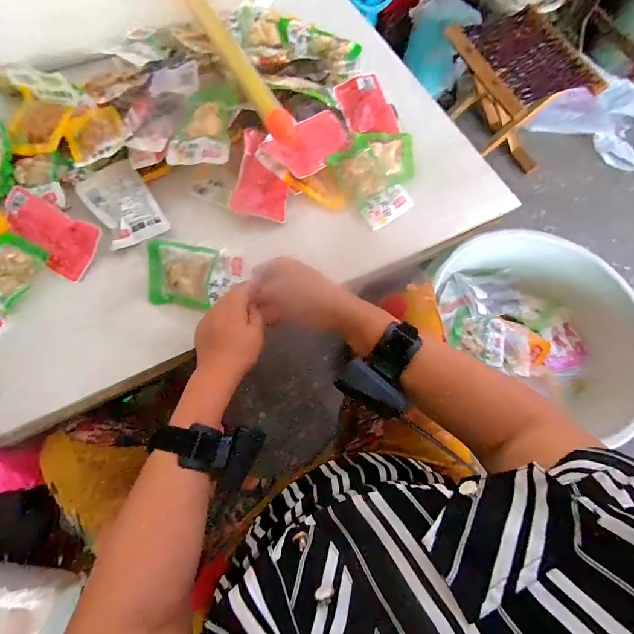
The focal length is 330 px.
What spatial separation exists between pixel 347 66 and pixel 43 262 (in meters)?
0.52

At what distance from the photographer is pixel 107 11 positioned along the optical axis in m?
0.63

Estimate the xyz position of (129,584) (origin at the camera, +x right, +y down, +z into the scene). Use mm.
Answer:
(-125, 178, 223)

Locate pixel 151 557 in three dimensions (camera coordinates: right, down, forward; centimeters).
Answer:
(-11.6, 16.8, 23.5)

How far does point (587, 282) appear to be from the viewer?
0.87 meters

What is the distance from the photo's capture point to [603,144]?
42.89 inches

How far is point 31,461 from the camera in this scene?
1.268ft

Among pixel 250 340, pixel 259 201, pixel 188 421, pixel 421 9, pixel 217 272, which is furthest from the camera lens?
pixel 421 9

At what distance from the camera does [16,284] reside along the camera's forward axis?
41.1 centimetres

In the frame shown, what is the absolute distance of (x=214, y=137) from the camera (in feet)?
1.50

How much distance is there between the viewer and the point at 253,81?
42.5 centimetres

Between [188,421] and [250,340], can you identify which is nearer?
[188,421]

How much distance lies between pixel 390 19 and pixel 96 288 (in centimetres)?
118.3

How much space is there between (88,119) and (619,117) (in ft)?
5.59

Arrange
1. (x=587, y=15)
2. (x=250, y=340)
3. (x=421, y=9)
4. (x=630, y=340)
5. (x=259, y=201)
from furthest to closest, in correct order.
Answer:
1. (x=587, y=15)
2. (x=421, y=9)
3. (x=630, y=340)
4. (x=259, y=201)
5. (x=250, y=340)

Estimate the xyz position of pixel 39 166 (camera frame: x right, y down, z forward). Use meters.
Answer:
(-0.378, -0.204, 0.456)

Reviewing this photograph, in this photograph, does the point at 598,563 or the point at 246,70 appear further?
the point at 246,70

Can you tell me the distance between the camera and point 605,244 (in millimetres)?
1114

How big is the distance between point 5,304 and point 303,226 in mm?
380

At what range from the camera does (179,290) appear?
0.41 m

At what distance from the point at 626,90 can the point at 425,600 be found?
1741 millimetres

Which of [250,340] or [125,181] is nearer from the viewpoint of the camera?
[250,340]

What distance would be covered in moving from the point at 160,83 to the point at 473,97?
1.00 meters
